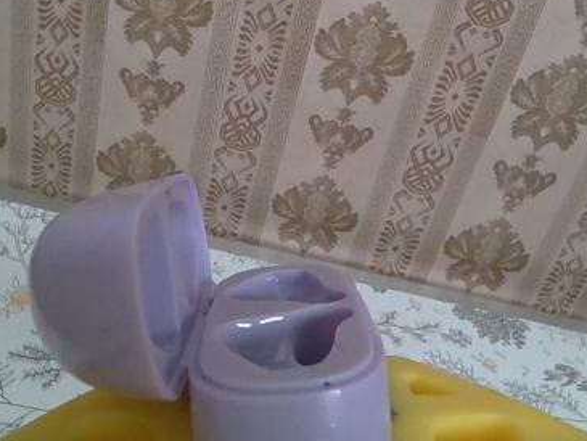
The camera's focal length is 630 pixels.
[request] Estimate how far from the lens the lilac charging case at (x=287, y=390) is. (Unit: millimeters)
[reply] 56 millimeters
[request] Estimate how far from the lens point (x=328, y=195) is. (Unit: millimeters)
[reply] 490 millimeters
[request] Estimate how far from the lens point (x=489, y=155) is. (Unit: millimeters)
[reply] 462 millimeters
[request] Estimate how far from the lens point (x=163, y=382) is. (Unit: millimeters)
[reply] 64 millimeters
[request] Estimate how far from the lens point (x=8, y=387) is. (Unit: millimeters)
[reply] 338 millimeters
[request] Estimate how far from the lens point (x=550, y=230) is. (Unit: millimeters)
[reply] 494 millimeters
